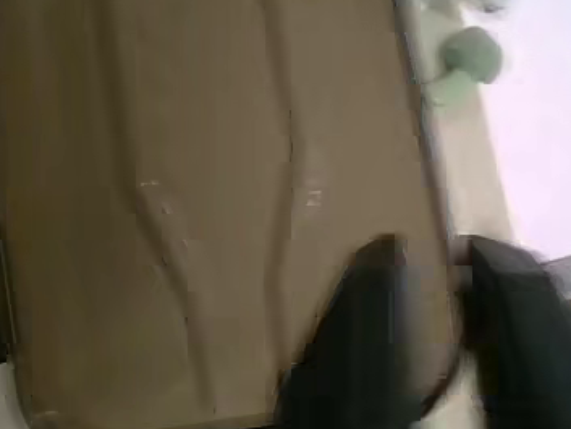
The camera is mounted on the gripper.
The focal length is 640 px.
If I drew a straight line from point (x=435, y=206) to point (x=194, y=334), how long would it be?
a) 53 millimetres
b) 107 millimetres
a
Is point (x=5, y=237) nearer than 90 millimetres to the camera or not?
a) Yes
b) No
b
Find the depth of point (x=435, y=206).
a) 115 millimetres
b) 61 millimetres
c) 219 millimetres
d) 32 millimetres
a
